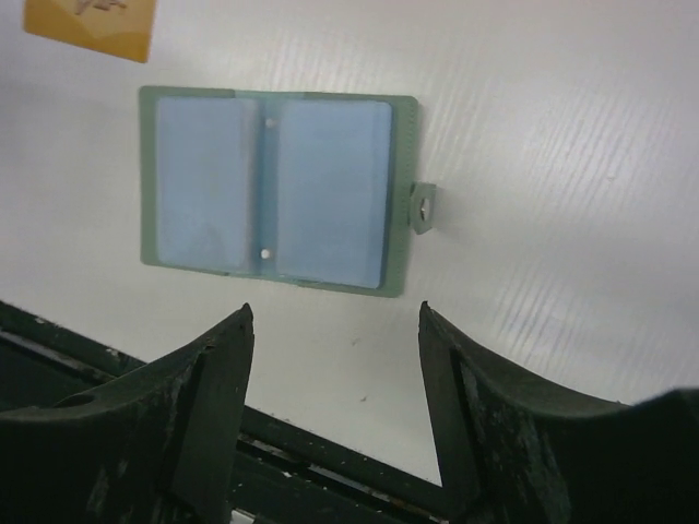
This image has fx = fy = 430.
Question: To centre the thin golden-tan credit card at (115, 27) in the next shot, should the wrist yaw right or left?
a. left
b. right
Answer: a.

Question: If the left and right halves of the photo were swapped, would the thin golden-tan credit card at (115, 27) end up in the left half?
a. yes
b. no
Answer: b.

